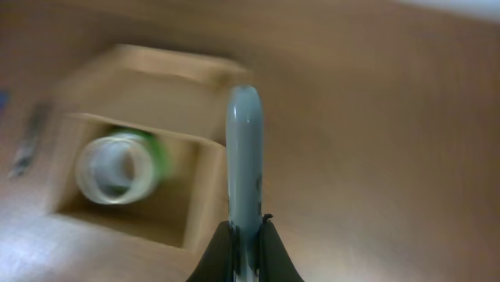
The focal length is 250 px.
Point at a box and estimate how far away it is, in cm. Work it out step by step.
Location: (151, 90)
Edge pixels: (126, 233), (160, 50)
Span in the image = sqrt((160 - 126)**2 + (233 - 50)**2) = 186 px
Physical span ~ 29.2 cm
Distance from the camera = focal length * physical span / span in the image = 250 * 29.2 / 186 = 39.2 cm
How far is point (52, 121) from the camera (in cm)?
43.4
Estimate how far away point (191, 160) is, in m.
0.399
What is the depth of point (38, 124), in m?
0.436
